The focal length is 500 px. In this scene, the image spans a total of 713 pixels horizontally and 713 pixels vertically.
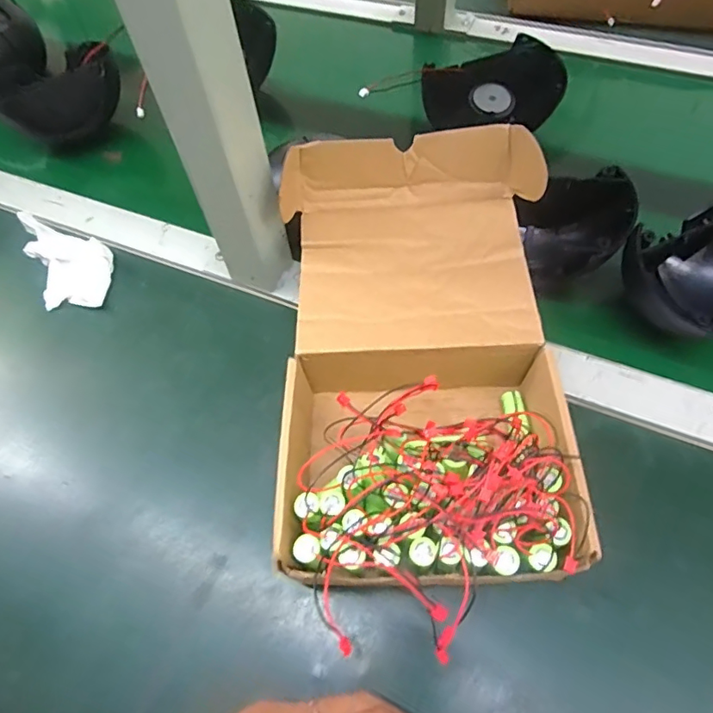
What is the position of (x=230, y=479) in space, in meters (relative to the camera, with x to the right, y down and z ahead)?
(-0.086, 0.084, 0.343)

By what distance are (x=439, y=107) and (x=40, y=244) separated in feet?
1.24

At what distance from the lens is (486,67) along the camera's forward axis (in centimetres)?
46.8

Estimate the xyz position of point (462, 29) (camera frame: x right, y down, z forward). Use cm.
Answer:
(13.2, -40.6, 62.3)

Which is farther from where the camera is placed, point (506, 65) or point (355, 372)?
point (506, 65)

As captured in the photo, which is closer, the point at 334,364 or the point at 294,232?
the point at 334,364

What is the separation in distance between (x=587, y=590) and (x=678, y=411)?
0.471 feet

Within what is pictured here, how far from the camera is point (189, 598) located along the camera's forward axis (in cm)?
30.7

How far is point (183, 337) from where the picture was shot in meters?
0.41

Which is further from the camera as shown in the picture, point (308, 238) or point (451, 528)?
point (308, 238)

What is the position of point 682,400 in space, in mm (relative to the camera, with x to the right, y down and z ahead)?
(229, 31, 353)

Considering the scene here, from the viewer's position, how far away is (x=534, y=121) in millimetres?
474

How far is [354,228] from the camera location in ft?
1.27

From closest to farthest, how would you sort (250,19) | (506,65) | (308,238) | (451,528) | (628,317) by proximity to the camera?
(451,528), (308,238), (628,317), (506,65), (250,19)

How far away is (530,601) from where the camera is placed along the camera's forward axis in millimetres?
295

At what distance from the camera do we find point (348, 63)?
2.568 feet

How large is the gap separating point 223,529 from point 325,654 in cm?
9.8

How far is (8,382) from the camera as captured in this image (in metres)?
0.39

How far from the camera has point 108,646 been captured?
299 millimetres

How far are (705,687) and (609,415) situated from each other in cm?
16.1

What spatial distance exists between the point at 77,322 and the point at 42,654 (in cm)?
24.0

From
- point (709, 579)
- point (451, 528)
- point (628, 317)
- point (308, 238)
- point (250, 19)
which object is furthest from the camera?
point (250, 19)

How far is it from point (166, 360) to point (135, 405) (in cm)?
4.2
